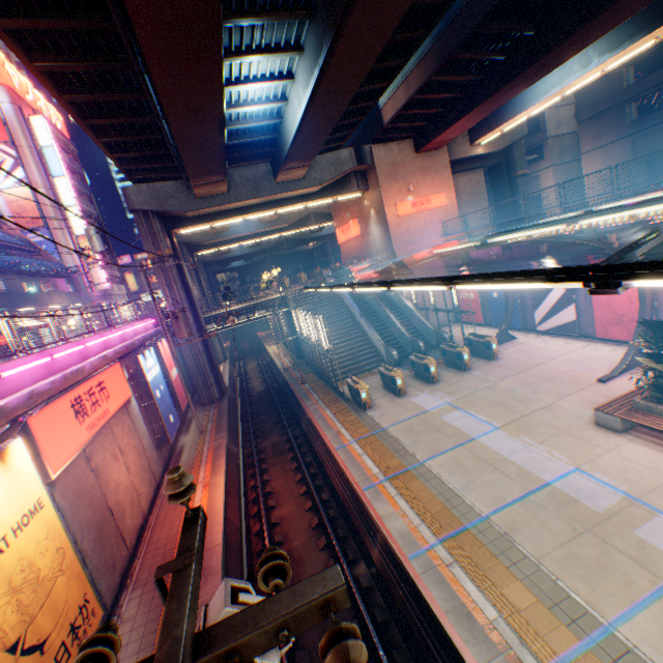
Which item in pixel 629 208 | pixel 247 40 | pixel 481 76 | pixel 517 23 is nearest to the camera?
pixel 629 208

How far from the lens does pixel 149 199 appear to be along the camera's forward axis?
21.3 metres

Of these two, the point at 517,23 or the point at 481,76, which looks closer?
the point at 517,23

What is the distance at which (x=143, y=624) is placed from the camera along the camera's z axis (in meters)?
8.27

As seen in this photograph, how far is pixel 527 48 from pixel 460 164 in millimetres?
13511

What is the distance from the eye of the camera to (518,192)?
30.1 metres

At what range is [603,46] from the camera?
17312 mm

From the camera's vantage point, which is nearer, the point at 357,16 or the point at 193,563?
the point at 193,563

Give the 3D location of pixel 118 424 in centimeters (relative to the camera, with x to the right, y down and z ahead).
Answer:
(-790, 344, 1230)

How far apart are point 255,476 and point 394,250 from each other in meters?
18.9

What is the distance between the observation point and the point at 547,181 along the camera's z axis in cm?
3825

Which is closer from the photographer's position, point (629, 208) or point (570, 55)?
point (629, 208)

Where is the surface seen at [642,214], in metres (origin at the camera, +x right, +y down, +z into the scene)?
(5.06, -1.89, 5.39)

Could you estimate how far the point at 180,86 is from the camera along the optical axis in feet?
34.3

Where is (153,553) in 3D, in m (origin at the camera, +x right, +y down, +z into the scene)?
(-5.68, 7.11, 10.60)

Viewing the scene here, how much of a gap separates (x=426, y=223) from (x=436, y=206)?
157 cm

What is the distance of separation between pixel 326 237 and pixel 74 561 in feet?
198

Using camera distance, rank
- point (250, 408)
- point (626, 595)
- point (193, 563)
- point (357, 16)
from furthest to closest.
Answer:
1. point (250, 408)
2. point (357, 16)
3. point (626, 595)
4. point (193, 563)

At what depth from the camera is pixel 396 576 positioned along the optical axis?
8656 mm

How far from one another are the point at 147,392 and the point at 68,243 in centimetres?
3455

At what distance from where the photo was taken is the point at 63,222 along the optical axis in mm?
39312

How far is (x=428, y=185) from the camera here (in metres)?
26.4

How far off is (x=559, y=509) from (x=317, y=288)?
10159mm
